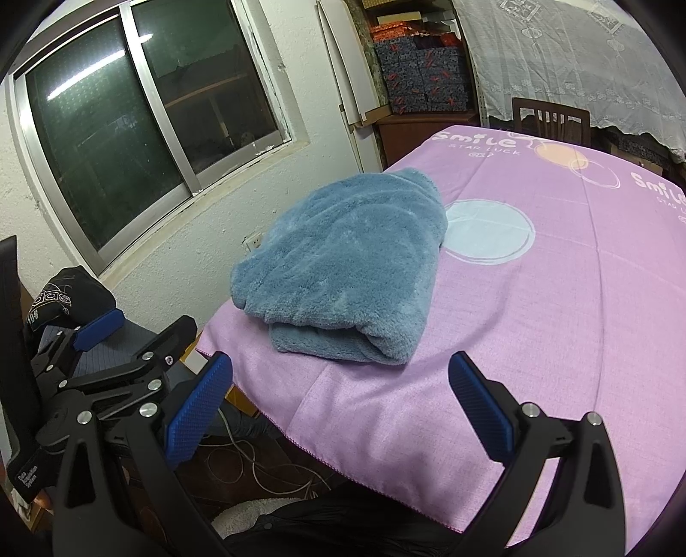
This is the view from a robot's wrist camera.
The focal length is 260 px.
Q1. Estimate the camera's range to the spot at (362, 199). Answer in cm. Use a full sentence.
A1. Seen from the camera, the spot at (362, 199) lies at a depth of 27.4 cm.

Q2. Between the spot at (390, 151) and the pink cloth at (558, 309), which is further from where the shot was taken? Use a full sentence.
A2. In this photo, of the pink cloth at (558, 309) and the spot at (390, 151), the more distant one is the spot at (390, 151).

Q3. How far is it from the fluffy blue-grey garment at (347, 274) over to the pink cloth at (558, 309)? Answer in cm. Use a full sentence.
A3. The segment joining the fluffy blue-grey garment at (347, 274) and the pink cloth at (558, 309) has a length of 21.2 cm.

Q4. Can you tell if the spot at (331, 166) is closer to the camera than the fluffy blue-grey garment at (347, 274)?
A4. No

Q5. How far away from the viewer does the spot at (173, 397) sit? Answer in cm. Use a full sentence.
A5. The z-distance from the camera to the spot at (173, 397) is 7.0 cm.

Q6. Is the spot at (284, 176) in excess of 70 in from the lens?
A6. No

